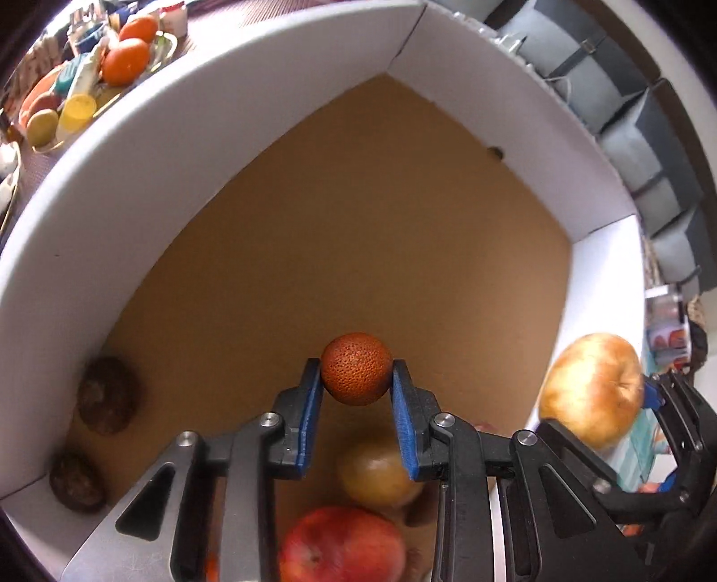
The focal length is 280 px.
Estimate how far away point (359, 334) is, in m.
0.120
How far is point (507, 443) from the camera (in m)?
0.069
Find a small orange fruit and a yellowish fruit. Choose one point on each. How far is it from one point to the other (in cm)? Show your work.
Small orange fruit: pixel (356, 368), depth ≈ 10.8 cm
Yellowish fruit: pixel (379, 477), depth ≈ 10.7 cm
Gap across the image ≈ 5.5 cm
Depth gap = 10.8 − 10.7 = 0.1 cm
Straight-line distance = √(gap across the image² + depth gap²) = √(5.5² + 0.1²) = 5.5 cm
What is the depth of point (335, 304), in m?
0.152
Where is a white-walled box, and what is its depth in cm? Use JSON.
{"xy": [188, 117], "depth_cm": 7.8}
